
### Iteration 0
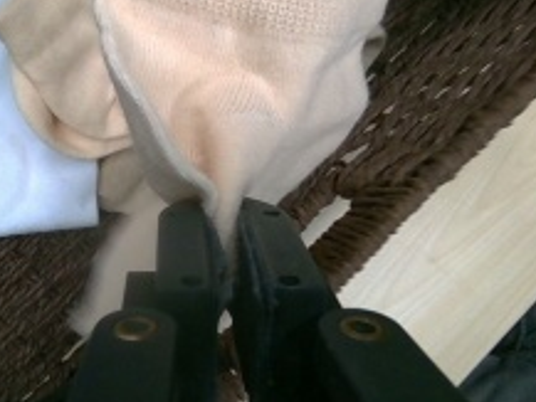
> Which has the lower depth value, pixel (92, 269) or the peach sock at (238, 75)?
peach sock at (238, 75)
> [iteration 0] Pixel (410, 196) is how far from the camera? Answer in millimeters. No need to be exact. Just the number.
182

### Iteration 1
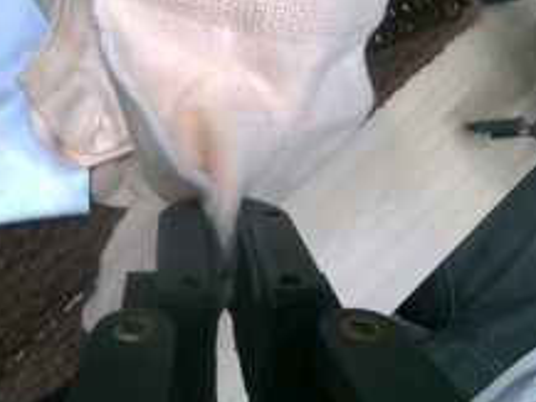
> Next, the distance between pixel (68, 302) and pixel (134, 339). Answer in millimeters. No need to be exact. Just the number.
302
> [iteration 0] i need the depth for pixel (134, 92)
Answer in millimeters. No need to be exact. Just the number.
94
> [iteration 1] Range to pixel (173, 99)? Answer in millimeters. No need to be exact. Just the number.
102
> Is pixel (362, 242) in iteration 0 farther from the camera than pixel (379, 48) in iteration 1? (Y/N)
N
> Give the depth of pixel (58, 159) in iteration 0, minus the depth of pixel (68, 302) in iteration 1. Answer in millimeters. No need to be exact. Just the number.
-120
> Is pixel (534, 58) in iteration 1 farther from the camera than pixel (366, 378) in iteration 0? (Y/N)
Y
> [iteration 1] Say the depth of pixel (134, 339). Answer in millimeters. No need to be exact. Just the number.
67
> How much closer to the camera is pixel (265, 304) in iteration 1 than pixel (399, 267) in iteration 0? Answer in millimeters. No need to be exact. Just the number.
236
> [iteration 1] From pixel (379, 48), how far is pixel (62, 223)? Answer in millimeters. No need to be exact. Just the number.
241
